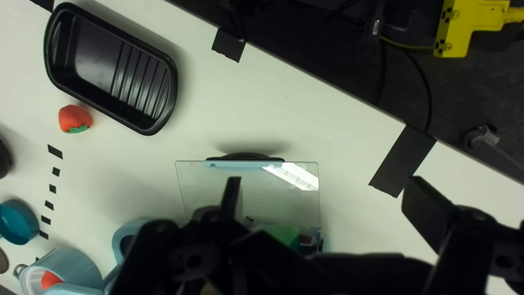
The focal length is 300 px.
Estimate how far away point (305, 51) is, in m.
1.226
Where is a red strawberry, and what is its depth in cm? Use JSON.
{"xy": [75, 119], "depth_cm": 56.3}
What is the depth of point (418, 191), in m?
0.142
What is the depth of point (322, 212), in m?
0.536
